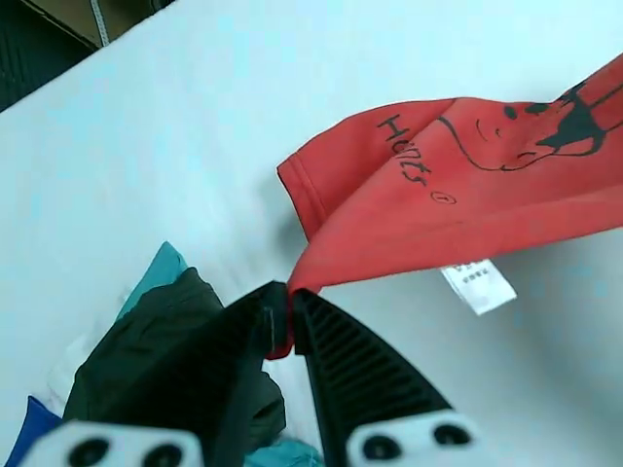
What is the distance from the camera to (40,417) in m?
0.38

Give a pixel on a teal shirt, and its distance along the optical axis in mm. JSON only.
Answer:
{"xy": [158, 270], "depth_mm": 365}

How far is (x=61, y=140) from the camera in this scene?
42.7 cm

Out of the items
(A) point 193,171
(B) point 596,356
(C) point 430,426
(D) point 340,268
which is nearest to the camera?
(C) point 430,426

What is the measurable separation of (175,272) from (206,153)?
10.6cm

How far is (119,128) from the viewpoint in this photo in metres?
0.41

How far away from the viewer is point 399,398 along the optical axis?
3.34 inches

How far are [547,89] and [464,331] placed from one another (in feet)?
0.59

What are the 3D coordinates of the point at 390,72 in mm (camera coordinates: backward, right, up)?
(-351, 71, 123)

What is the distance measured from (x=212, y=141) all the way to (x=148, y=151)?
0.206ft

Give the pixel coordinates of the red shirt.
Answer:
[458, 196]

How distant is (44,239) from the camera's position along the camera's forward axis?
0.41 meters

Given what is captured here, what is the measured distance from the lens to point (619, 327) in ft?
0.92

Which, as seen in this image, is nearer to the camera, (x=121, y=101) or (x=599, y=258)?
(x=599, y=258)

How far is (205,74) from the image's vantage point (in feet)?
1.30

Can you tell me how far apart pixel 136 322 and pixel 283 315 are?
0.790 feet

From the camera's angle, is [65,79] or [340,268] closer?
[340,268]

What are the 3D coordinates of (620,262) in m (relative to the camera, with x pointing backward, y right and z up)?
(-0.287, 0.207, -0.022)

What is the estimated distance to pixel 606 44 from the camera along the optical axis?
312 millimetres

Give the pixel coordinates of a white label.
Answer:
(477, 287)
